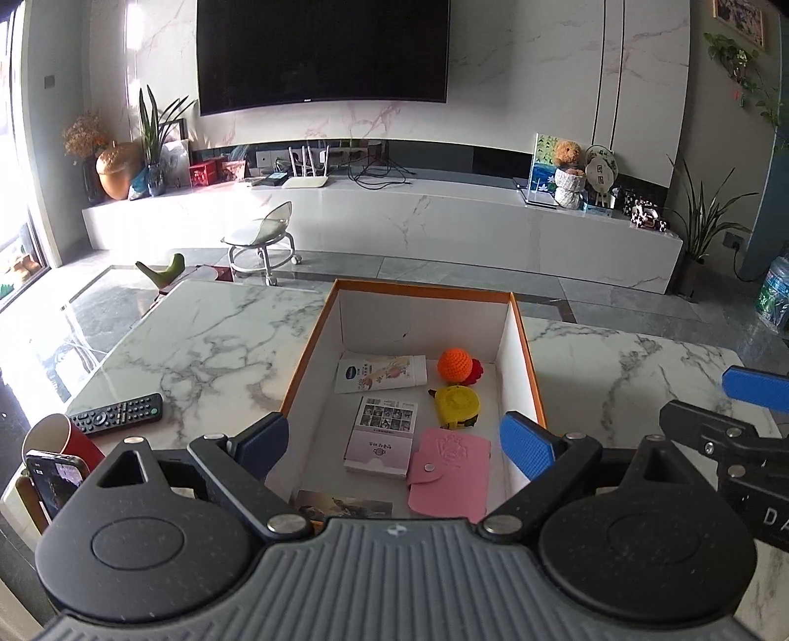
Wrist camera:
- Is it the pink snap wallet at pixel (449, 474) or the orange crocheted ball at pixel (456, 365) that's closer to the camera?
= pink snap wallet
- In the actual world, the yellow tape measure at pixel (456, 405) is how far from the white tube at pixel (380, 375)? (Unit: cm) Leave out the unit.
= 10.1
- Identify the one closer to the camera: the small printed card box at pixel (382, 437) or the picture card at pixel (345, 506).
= picture card
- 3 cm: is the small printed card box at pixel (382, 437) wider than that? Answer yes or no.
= Yes.
